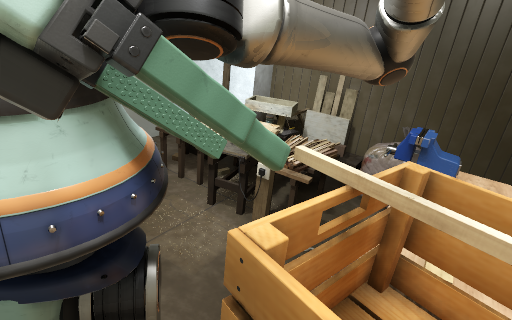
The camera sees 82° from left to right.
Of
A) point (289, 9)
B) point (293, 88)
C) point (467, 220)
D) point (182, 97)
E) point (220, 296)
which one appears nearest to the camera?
point (182, 97)

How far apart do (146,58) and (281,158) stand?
0.304 ft

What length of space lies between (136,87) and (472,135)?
8.794ft

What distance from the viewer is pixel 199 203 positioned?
2271 mm

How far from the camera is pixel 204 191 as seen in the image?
244.9 cm

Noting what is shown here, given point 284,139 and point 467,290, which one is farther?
point 284,139

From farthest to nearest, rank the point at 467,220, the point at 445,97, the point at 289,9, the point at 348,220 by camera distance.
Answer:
the point at 445,97, the point at 348,220, the point at 289,9, the point at 467,220

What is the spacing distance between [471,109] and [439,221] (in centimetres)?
247.9

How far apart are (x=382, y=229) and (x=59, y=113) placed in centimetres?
40.1

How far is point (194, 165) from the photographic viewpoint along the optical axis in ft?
9.51

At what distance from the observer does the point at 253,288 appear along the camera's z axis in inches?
8.03

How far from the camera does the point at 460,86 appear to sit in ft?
7.23

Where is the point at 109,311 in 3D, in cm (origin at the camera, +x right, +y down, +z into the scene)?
(-22.7, 23.5, 45.8)

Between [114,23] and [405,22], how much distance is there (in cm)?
34.7

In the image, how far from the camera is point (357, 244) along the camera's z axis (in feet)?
1.21

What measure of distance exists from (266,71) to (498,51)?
183.9 centimetres

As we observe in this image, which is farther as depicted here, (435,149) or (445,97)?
(445,97)

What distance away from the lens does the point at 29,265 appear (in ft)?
0.84

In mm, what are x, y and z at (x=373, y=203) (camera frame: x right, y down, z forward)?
(141, 52, 355)

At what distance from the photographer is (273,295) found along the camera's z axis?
0.19 metres

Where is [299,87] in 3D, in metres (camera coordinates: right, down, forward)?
(0.435, -0.726, 2.954)

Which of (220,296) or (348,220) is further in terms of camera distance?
(220,296)

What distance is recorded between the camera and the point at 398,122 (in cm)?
251.3
